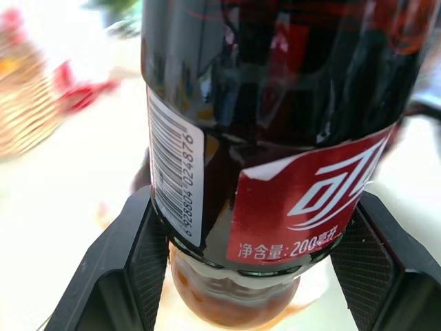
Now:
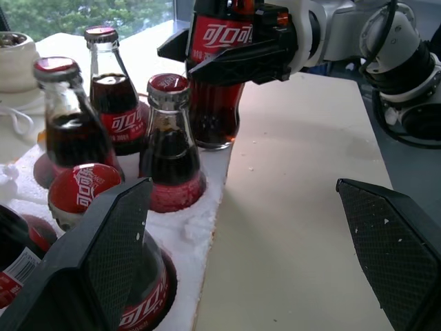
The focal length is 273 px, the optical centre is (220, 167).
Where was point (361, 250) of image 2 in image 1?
on the gripper
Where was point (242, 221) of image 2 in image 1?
hidden
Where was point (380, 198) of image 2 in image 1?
on the gripper
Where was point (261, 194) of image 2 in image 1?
hidden
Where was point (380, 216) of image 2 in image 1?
on the gripper
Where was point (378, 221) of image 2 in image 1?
on the gripper
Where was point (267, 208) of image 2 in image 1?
hidden
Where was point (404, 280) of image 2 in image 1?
on the gripper
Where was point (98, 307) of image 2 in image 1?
on the gripper
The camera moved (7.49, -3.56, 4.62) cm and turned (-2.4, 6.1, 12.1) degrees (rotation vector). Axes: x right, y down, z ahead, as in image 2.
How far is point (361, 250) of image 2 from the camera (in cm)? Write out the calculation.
Same point in image 1: it moves with the camera, so can't triangulate
Estimated depth ~ 8.7 cm
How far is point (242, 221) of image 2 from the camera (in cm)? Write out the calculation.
Same point in image 1: hidden, so can't triangulate
Estimated depth ~ 30.9 cm
